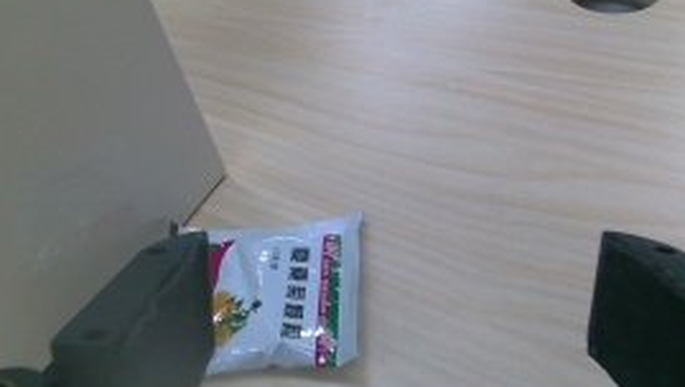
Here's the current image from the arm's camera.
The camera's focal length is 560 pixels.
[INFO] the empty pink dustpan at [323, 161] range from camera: Not found.
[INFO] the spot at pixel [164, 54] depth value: 21.0 cm.
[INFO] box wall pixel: [6, 118]
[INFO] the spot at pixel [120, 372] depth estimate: 6.6 cm.
